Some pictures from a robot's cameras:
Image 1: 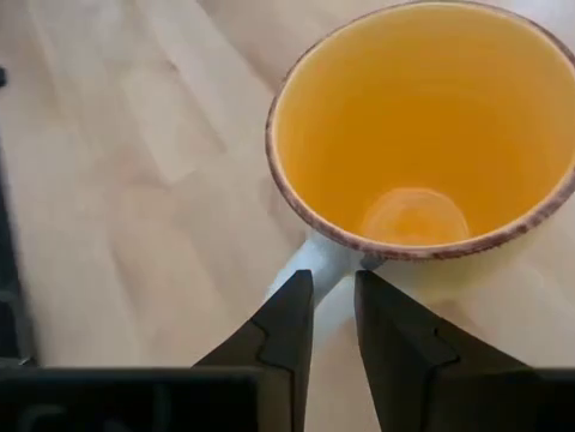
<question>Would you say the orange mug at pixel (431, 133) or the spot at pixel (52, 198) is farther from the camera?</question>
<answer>the spot at pixel (52, 198)</answer>
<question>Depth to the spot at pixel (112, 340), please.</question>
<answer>20 centimetres</answer>
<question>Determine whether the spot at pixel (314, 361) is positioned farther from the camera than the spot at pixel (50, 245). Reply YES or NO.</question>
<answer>NO</answer>
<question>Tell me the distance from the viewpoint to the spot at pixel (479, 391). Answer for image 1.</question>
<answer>5 centimetres</answer>
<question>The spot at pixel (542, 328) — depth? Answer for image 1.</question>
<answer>17 centimetres</answer>
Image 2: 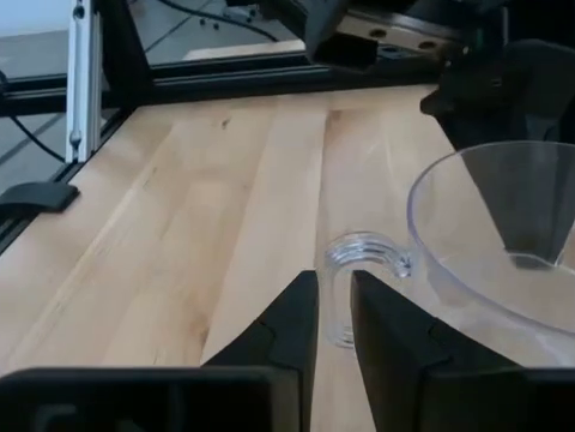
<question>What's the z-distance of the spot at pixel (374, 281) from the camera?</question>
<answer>10 centimetres</answer>
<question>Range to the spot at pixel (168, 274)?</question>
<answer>21 centimetres</answer>
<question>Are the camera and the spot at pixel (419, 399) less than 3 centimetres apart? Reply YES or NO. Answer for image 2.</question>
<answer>NO</answer>
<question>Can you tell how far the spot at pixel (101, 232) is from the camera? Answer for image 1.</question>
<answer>24 centimetres</answer>
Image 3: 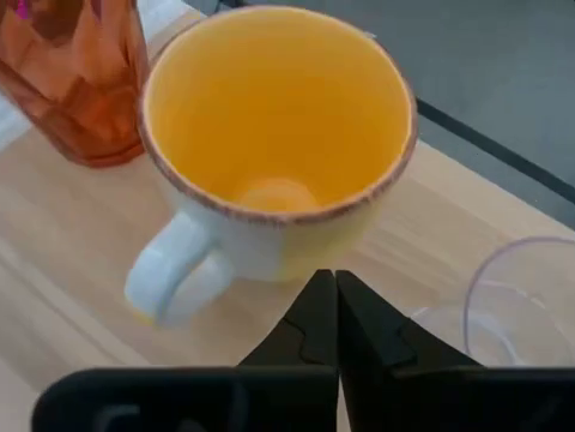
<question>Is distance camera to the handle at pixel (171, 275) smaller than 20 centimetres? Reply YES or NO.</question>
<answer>YES</answer>
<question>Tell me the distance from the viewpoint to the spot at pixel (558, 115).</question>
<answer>148 centimetres</answer>
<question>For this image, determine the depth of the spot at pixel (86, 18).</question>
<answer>15 centimetres</answer>
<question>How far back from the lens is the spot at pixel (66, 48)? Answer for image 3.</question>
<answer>15 centimetres</answer>
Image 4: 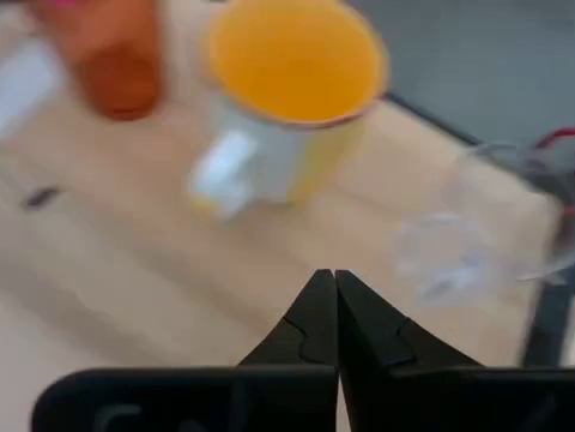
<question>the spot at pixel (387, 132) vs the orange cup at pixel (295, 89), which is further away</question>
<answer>the spot at pixel (387, 132)</answer>
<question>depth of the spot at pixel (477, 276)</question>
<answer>26 centimetres</answer>
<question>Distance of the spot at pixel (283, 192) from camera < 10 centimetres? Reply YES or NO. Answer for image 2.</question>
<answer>NO</answer>
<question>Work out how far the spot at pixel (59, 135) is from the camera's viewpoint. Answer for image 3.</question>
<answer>20 centimetres</answer>
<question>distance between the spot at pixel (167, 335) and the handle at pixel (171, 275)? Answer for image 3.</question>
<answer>8 centimetres</answer>
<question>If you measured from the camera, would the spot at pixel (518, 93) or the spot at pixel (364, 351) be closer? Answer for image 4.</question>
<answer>the spot at pixel (364, 351)</answer>
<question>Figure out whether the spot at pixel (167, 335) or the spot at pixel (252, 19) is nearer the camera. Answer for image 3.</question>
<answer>the spot at pixel (252, 19)</answer>
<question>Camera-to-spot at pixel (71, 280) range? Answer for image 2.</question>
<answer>22 centimetres</answer>
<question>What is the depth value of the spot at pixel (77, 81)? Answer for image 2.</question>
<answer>34 centimetres</answer>
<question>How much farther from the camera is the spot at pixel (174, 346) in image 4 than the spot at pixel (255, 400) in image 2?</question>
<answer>33 centimetres</answer>
